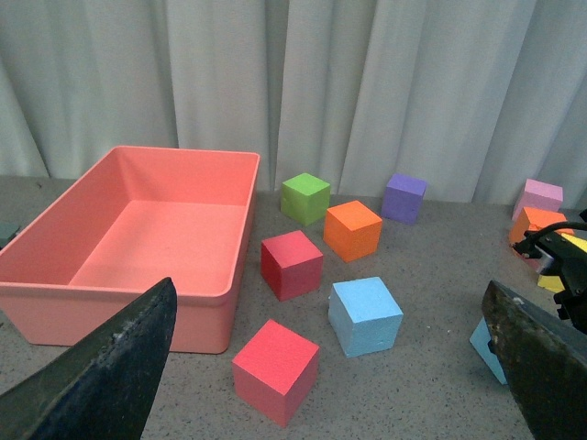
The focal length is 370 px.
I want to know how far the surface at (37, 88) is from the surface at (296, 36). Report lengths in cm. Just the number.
46.6
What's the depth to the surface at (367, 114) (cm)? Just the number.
62.4
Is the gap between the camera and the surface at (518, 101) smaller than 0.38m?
No
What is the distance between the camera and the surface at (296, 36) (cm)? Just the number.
55.5
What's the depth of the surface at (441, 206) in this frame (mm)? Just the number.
713
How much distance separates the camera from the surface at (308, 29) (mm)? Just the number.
551
